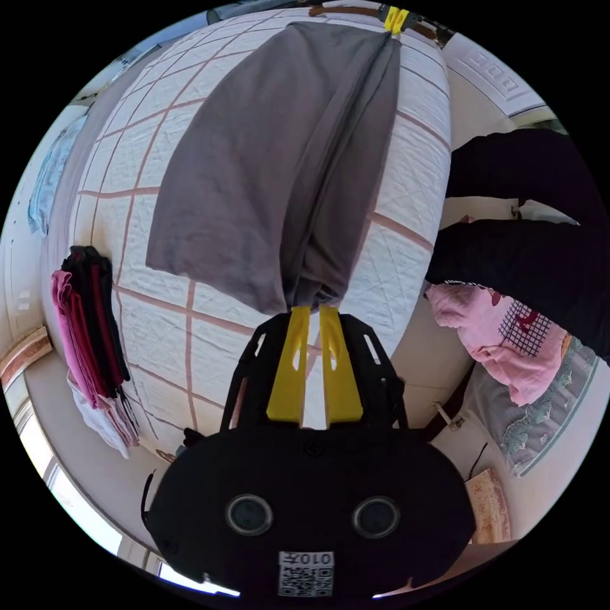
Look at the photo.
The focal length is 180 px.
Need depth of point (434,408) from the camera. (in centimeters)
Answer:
Maybe 112.9 centimeters.
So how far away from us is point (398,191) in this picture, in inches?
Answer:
7.1 inches or so.
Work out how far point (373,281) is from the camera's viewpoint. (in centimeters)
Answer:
The depth is 21.7 centimeters.
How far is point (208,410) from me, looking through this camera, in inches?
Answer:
About 12.3 inches.
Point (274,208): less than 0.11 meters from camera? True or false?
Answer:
False
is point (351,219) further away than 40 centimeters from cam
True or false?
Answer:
False
